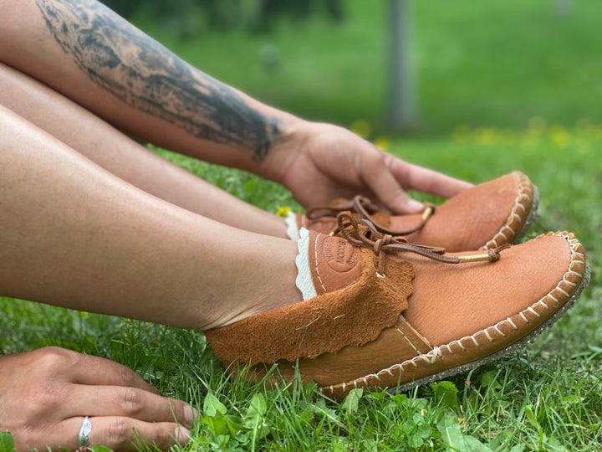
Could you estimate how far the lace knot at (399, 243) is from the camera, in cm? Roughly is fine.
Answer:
Depth: 71 centimeters.
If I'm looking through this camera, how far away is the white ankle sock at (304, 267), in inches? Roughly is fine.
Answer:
It's roughly 27 inches from the lens.
